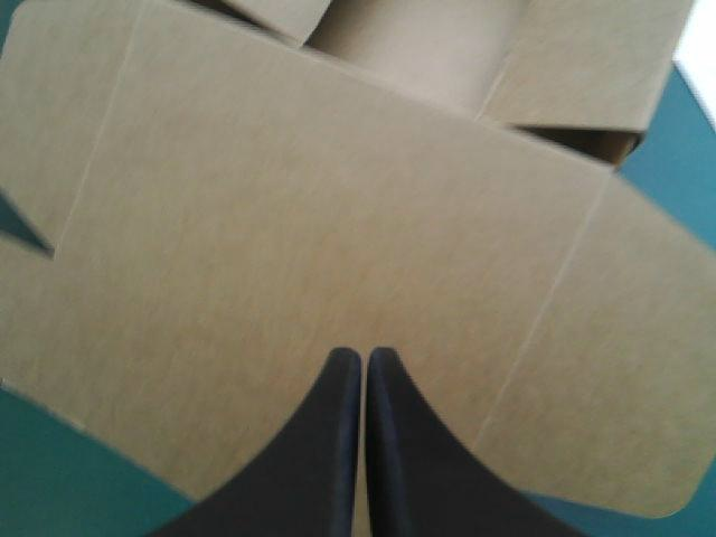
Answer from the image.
Question: From this vantage point, how far off is the surface at x=403, y=502?
Answer: The surface at x=403, y=502 sits about 67mm away.

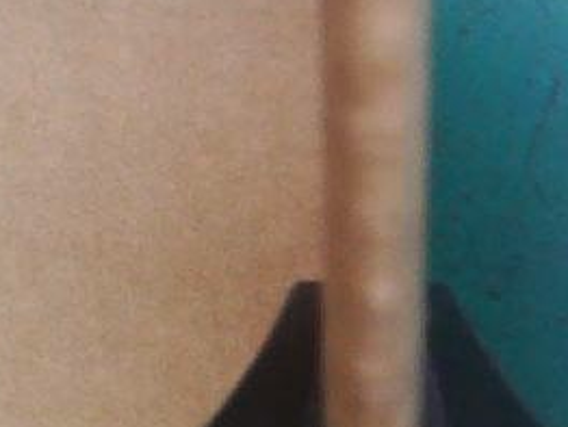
Question: From this vantage point, how far off is the surface at x=113, y=148?
Answer: The surface at x=113, y=148 sits about 163mm away.

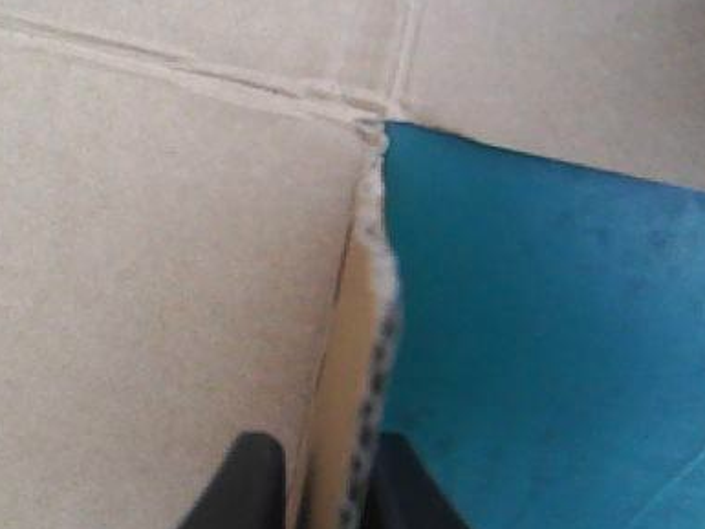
Question: From this vantage point, how far off is the surface at x=401, y=183?
Answer: The surface at x=401, y=183 sits about 151mm away.

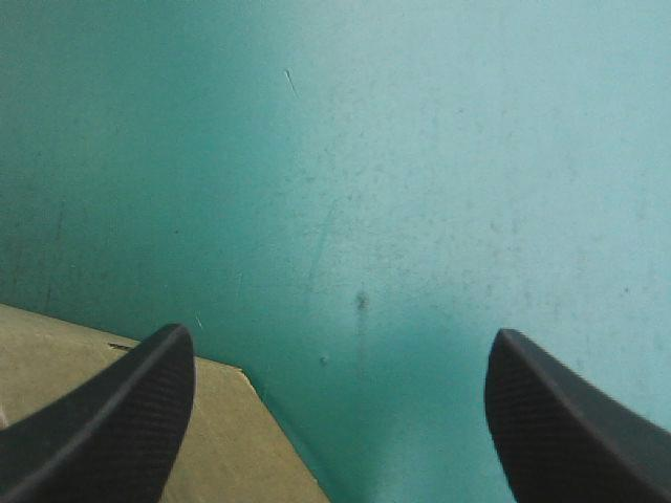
Question: From this vantage point, how far off is the surface at x=416, y=49?
Answer: The surface at x=416, y=49 sits about 304mm away.

